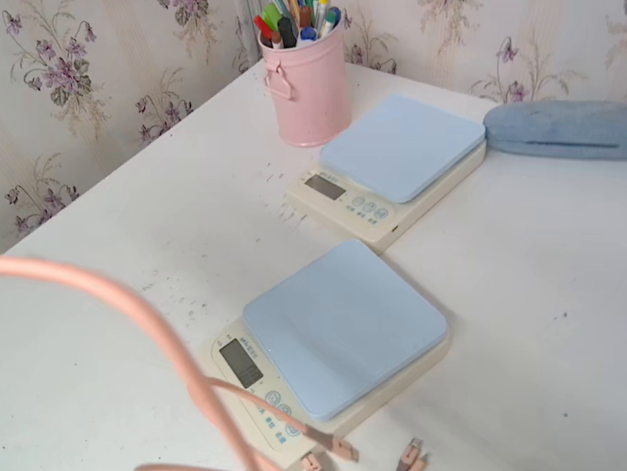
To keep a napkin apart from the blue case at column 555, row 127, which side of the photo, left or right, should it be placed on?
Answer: Left
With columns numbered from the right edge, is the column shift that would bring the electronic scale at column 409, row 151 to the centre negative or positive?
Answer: Positive
